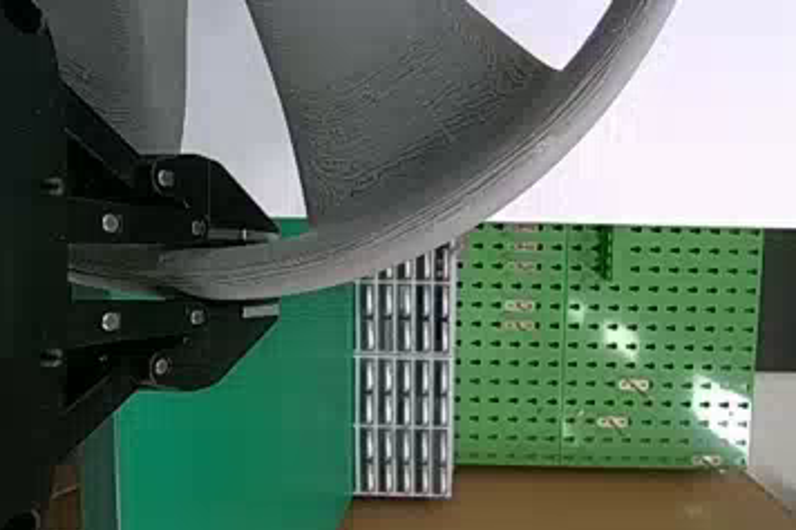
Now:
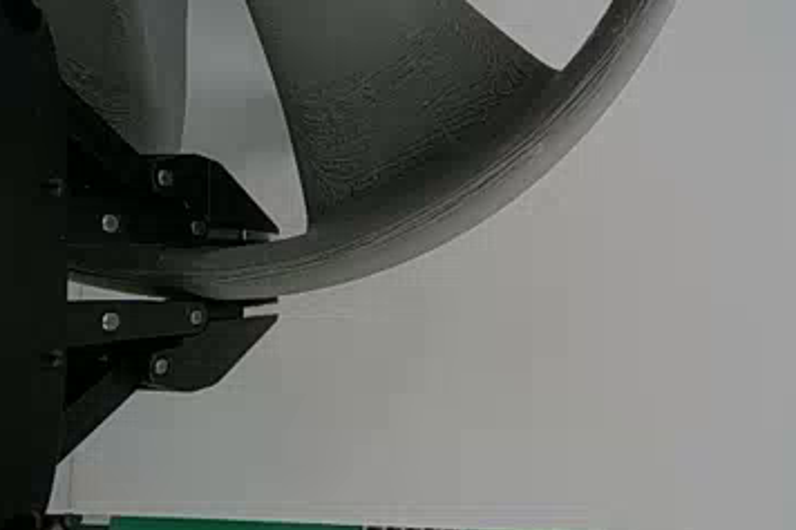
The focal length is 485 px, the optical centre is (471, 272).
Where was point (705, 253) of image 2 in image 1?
out of view
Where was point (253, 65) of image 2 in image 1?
out of view
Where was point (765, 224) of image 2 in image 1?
out of view
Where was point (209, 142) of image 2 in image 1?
out of view
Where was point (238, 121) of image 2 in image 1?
out of view
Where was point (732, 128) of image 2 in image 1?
out of view
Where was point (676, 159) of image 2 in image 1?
out of view
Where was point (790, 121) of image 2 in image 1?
out of view
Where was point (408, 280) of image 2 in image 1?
out of view
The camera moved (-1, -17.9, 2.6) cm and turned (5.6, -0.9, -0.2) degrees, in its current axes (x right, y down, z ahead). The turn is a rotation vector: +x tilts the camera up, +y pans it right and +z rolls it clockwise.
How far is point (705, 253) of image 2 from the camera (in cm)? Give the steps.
Match in image 1: out of view, so can't triangulate
Depth: about 32.7 cm
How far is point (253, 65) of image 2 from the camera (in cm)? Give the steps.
Match in image 1: out of view, so can't triangulate
Depth: about 34.3 cm
